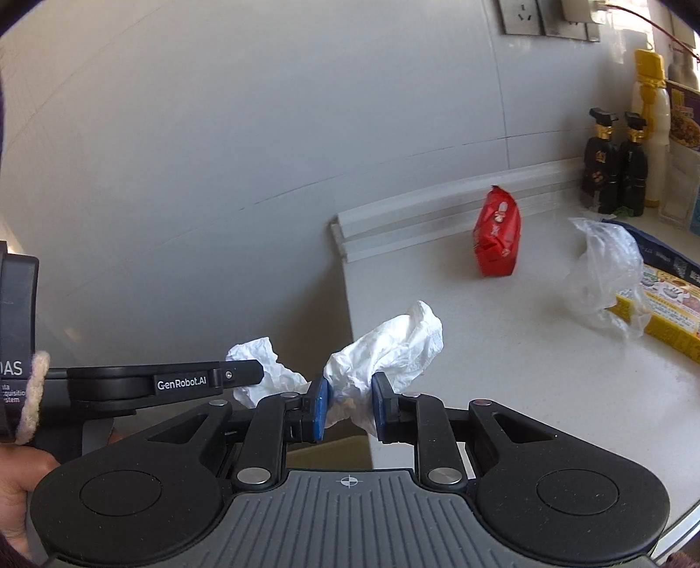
Euclidean distance point <112, 509> to point <462, 358> (m): 0.283
deeper object, point <493, 344> vs point <95, 358>: point <95, 358>
point <462, 358> distance from viewpoint (m): 0.282
point <430, 223> / point <493, 344> distance (m): 0.210
point <200, 354> distance from lens (m): 0.584
estimated depth of point <112, 509> (m): 0.039
Euclidean point <95, 358>–point <195, 284> (m): 0.385
distance from camera to point <430, 223> (m): 0.427
